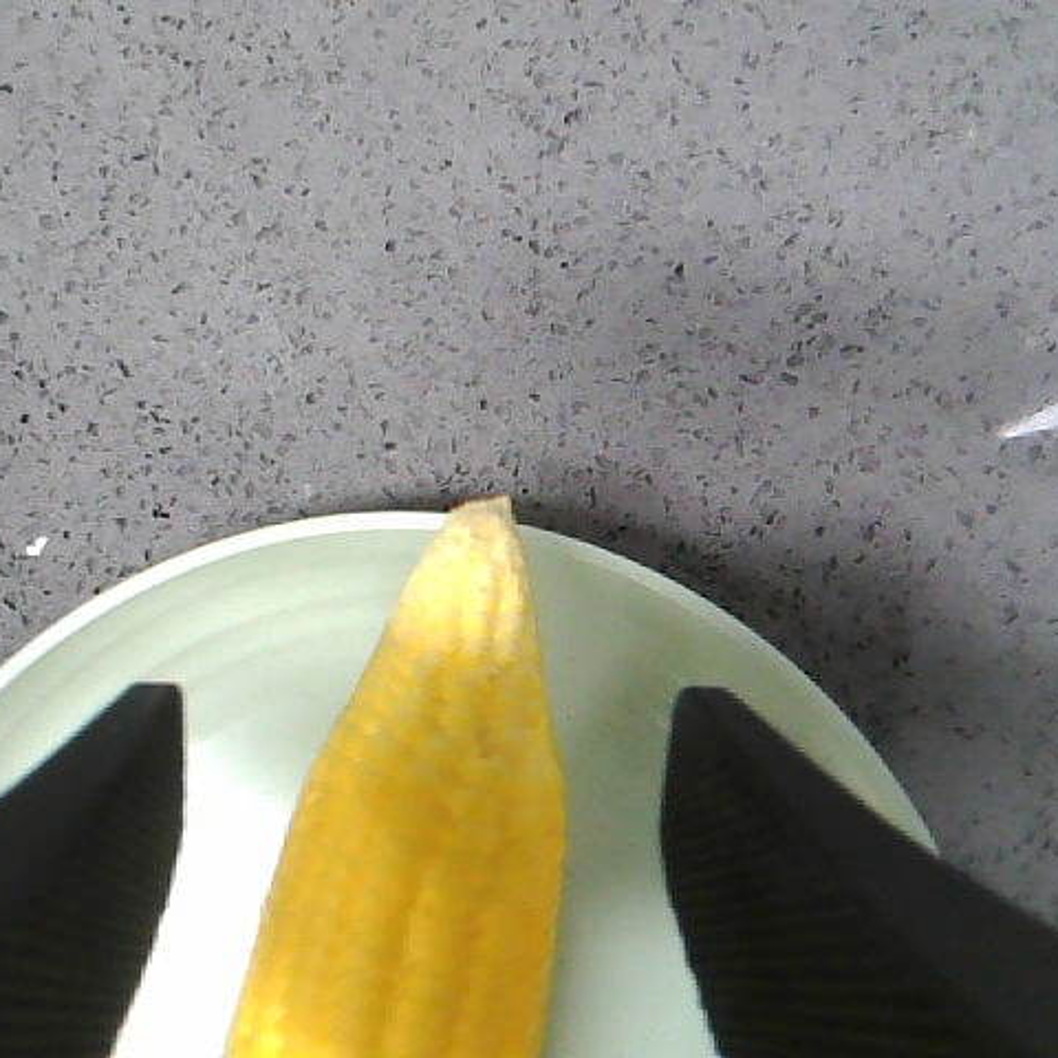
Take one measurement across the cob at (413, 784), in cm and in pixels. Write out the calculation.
Actual span: about 3.7 cm
Edge pixels: (311, 771), (565, 804)
Span in the image = sqrt((565 - 311)^2 + (804 - 771)^2) = 256 px
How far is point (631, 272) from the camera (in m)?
0.226
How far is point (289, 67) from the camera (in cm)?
23.2
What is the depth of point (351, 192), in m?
0.227
